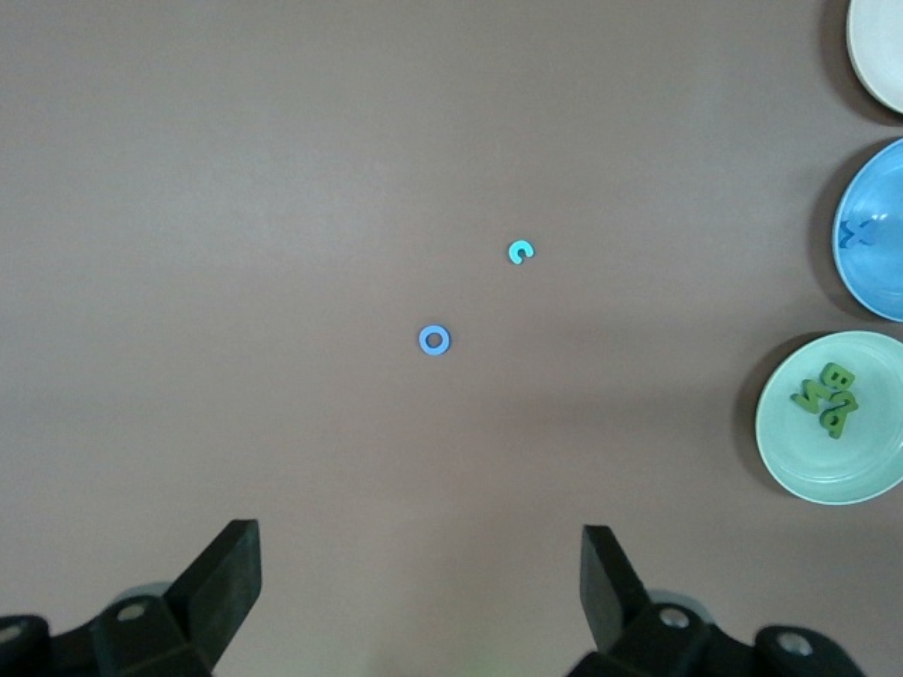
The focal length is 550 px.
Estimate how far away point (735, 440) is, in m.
0.624
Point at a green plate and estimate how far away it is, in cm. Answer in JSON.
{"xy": [833, 464], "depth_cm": 62.3}
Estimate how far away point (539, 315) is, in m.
0.600
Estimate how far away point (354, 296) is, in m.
0.596
